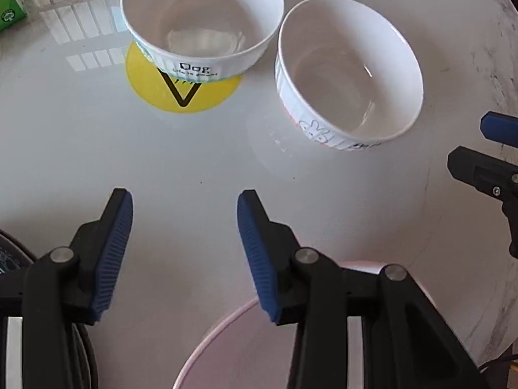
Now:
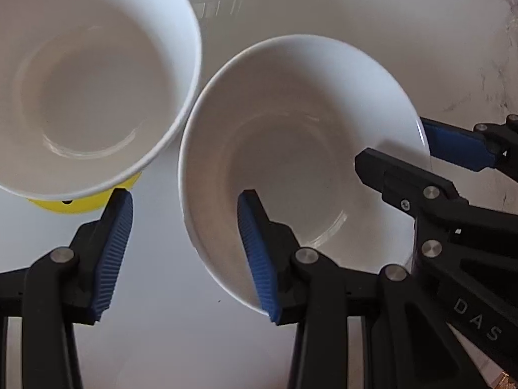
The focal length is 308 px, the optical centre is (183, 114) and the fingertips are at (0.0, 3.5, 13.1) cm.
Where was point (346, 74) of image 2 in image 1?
[372, 31]
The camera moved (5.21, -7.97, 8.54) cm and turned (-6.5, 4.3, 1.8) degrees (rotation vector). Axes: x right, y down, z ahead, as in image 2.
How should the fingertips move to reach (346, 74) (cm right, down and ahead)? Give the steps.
In image 1: (372, 31)
Lens distortion: too large to triangulate
Estimated depth ≈ 12.8 cm
Right of the camera ≈ 7.6 cm
Down from the camera ≈ -1.9 cm
Offset = (right, down, depth) - fingertips = (7.6, -1.9, 12.8) - (0.0, 3.5, 13.1) = (7.6, -5.4, -0.3) cm
Between the fingers? no
